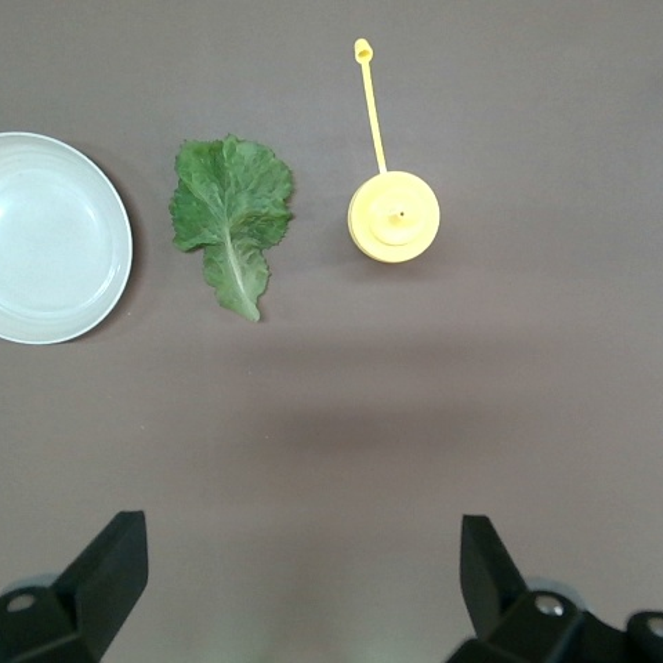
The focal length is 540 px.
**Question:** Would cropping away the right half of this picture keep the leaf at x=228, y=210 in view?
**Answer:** yes

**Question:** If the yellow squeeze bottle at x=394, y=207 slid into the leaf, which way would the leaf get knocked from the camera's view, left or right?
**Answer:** left

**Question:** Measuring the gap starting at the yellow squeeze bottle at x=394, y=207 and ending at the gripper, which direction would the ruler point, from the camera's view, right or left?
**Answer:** left

